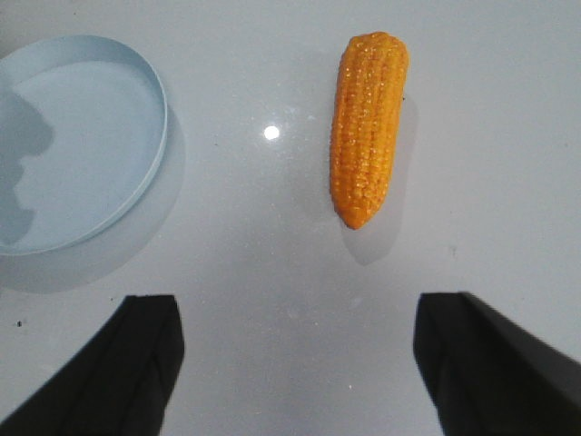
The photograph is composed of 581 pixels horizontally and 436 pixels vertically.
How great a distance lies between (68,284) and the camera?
1.001ft

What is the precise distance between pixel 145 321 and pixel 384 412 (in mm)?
198

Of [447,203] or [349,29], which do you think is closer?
[447,203]

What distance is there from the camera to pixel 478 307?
9.7cm

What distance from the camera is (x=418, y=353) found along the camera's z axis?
0.358 feet

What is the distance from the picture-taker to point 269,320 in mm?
279

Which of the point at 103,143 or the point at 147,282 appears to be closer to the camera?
the point at 147,282

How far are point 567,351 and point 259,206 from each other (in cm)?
20.2

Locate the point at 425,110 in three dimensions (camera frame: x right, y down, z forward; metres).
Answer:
(0.098, -0.069, 0.320)

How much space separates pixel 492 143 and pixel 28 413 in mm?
303

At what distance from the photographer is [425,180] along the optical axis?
0.985 ft

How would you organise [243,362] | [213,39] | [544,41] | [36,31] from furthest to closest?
[36,31] → [213,39] → [544,41] → [243,362]

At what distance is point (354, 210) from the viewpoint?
0.886 ft

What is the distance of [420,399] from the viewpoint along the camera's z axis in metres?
0.252

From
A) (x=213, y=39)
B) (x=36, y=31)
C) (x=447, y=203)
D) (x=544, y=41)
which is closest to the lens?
(x=447, y=203)

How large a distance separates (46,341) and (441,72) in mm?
329

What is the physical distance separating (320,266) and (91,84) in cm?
24.2

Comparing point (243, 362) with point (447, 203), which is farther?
point (447, 203)

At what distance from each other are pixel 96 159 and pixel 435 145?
0.248 m

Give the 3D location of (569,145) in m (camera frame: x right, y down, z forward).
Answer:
(0.185, -0.041, 0.296)

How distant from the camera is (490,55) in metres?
0.330

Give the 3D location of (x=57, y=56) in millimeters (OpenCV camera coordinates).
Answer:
(-190, -125, 374)

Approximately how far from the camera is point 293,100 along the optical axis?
338 mm
